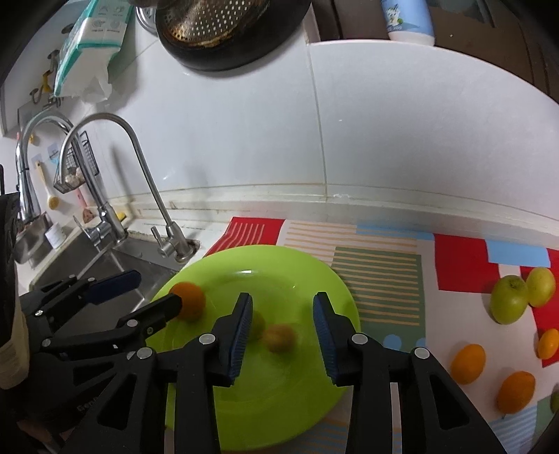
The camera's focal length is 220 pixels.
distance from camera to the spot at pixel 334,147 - 24 centimetres.
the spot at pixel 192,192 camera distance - 37 centimetres.
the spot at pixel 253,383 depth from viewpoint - 14 centimetres.
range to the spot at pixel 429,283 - 19 centimetres.
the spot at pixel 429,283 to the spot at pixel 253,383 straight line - 20 centimetres.
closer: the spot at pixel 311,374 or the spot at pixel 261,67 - The spot at pixel 311,374.
